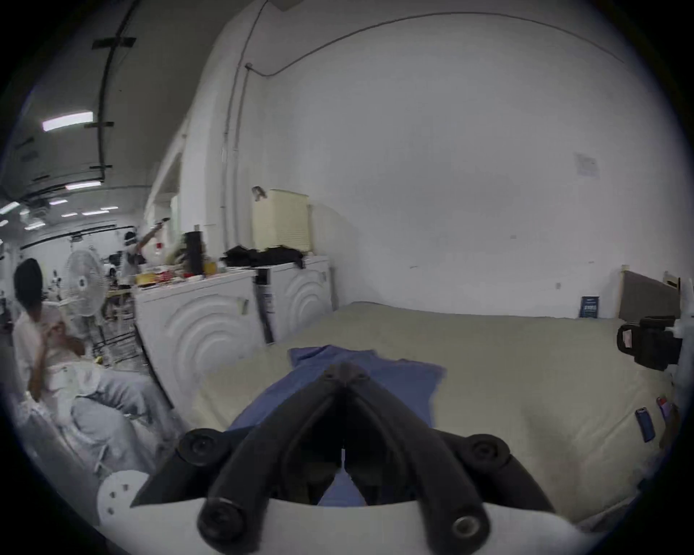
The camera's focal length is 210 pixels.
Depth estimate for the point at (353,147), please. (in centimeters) 134.5
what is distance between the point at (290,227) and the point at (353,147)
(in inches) 30.3
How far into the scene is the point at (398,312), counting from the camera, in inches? 47.5
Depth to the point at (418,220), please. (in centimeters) 122.6
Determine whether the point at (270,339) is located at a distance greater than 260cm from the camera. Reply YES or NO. NO
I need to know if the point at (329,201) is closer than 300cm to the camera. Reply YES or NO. YES
